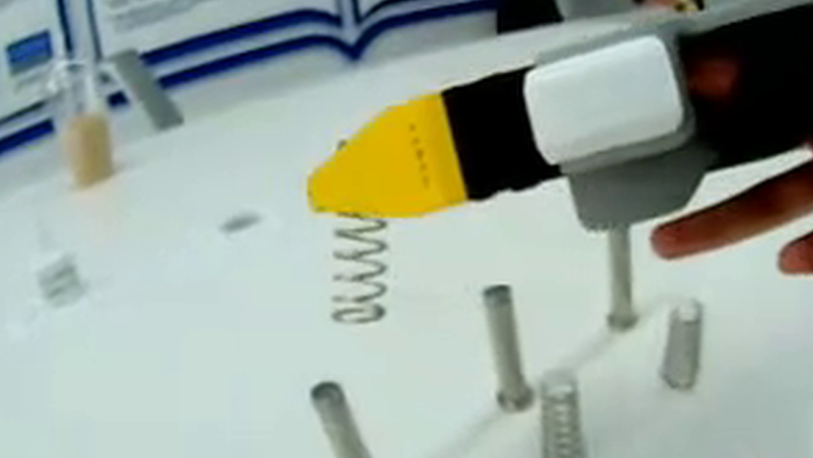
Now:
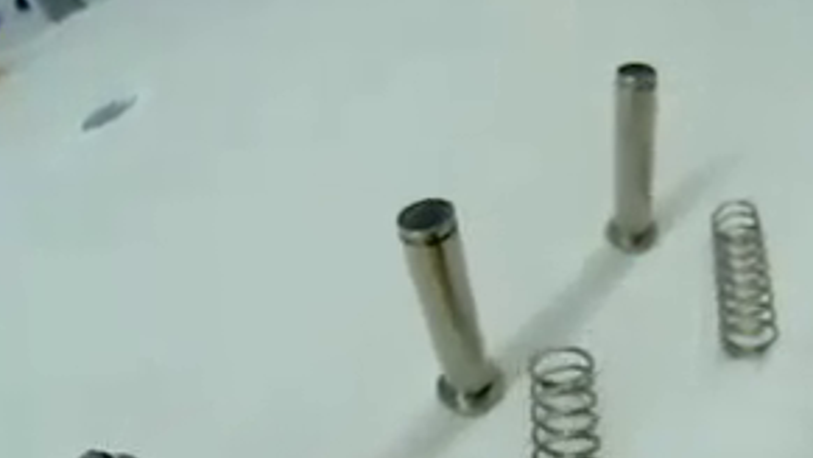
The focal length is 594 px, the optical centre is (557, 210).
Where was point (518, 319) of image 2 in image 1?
[545, 365]
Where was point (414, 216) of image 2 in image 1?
[491, 290]
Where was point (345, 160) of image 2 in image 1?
[437, 272]
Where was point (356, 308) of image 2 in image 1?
[446, 358]
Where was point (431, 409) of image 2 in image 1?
[490, 410]
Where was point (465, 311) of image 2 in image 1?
[512, 346]
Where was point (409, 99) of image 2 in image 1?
[482, 232]
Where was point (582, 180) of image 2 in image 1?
[595, 289]
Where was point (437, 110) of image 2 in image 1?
[502, 241]
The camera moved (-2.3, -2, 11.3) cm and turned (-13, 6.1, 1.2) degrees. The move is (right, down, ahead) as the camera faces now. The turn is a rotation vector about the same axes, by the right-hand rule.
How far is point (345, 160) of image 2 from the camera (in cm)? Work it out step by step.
In image 1: (437, 272)
Lens distortion: too large to triangulate
Depth: about 23.8 cm
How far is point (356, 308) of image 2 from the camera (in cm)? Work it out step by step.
In image 1: (446, 358)
Lens distortion: too large to triangulate
Depth: about 17.2 cm
